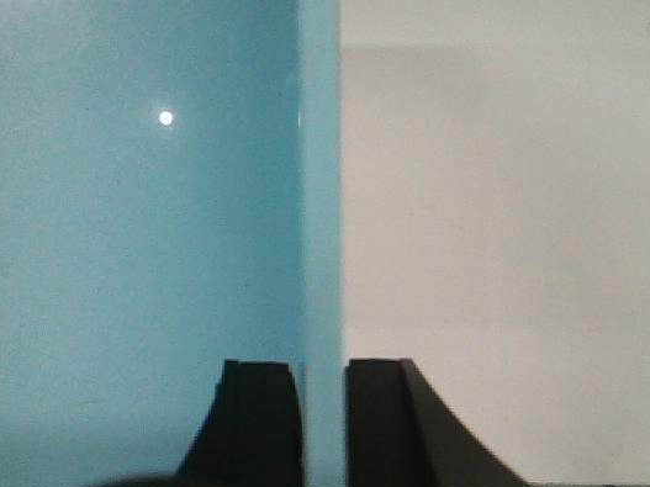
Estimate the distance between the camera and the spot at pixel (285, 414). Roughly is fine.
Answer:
About 91 mm.
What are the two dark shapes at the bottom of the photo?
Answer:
They look like the black fingers of a gripper.
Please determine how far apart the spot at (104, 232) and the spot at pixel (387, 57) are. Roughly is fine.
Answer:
About 163 mm.
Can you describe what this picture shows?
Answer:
A close-up of a smooth blue panel with a small bright reflection, its upright edge between two black gripper fingers, and a plain pale surface to the right.
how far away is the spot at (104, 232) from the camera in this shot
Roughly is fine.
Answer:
About 202 mm.
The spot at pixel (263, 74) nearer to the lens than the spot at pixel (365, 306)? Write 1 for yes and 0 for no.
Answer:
1
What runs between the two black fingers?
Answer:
The edge of a blue panel
